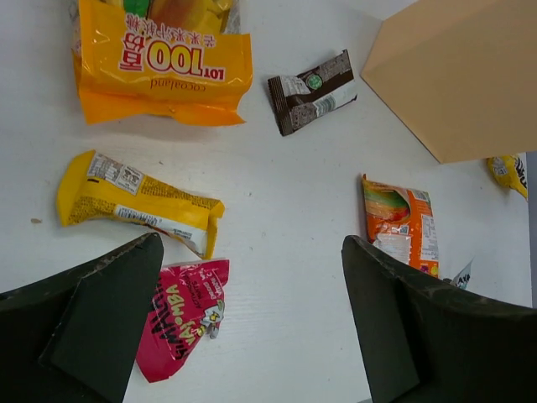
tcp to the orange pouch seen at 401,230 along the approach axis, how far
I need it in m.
Roughly 0.16 m.

